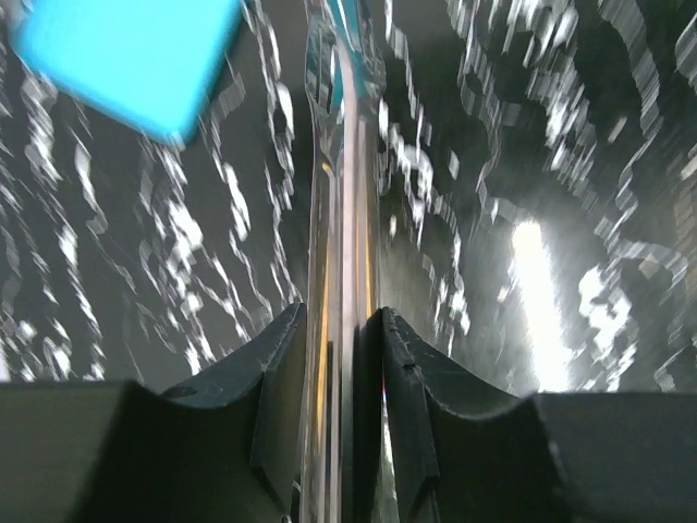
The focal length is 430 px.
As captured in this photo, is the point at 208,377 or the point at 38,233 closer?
the point at 208,377

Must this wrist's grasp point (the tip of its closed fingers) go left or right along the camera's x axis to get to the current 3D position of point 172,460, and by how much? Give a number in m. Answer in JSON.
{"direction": "left", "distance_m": 0.018}

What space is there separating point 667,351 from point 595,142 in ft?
0.47

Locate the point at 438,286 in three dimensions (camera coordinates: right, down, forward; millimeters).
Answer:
(63, 15, 306)

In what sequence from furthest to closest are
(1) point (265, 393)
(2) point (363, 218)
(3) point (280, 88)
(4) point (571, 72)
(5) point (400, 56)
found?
(3) point (280, 88)
(5) point (400, 56)
(4) point (571, 72)
(2) point (363, 218)
(1) point (265, 393)

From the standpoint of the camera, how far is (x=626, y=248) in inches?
10.74

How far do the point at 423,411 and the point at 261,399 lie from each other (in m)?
0.03

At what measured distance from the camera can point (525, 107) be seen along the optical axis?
0.921 ft

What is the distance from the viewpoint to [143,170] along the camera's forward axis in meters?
0.36

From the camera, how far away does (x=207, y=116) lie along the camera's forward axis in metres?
0.34

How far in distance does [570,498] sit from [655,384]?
1.013 ft

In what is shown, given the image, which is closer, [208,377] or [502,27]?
[208,377]

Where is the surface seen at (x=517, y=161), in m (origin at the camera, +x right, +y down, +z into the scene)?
(0.113, -0.070, 0.285)

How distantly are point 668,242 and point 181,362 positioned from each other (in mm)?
376

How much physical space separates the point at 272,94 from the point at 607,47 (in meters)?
0.23

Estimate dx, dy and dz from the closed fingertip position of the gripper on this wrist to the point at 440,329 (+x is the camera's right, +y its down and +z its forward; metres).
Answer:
(0.067, 0.027, 0.159)

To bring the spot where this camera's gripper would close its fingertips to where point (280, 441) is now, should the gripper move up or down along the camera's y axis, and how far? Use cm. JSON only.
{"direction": "down", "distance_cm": 2.2}

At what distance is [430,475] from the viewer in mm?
70

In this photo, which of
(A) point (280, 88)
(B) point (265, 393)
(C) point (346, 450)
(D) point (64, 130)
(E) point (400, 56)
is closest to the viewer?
(B) point (265, 393)

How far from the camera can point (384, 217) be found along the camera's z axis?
1.021 feet

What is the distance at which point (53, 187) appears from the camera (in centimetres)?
38.7

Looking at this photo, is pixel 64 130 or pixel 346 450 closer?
pixel 346 450

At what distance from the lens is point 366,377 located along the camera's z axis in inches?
4.73

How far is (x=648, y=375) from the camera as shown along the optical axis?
27.6cm

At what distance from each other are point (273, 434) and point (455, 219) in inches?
9.33

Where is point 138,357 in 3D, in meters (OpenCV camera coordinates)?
(-0.190, 0.083, 0.379)

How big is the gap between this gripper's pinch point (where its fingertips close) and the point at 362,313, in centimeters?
2.1
